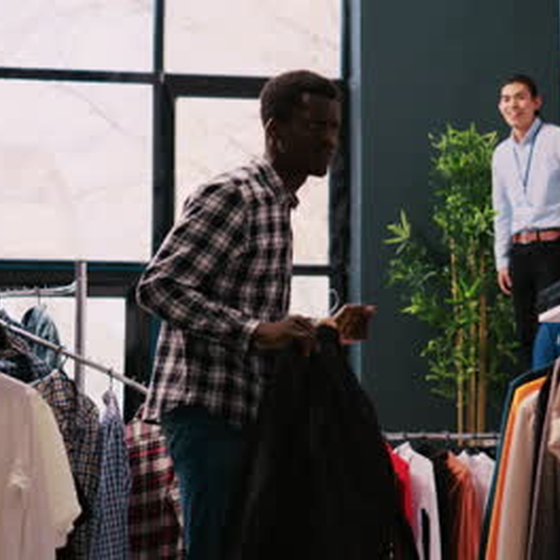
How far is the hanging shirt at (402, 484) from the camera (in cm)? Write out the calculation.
Endpoints: (389, 444), (409, 524)
Actual span ≈ 29.0 cm
Span in the image = √((409 - 389)² + (524 - 444)²) = 82 px
Focal length ≈ 1280 px
Depth = focal length × actual span / span in the image = 1280 × 29.0 / 82 = 452.7 cm
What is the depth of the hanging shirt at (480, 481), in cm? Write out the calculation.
Endpoints: (458, 455), (483, 514)
Actual span ≈ 23.2 cm
Span in the image = √((483 - 458)² + (514 - 455)²) = 64 px
Depth = focal length × actual span / span in the image = 1280 × 23.2 / 64 = 464.0 cm
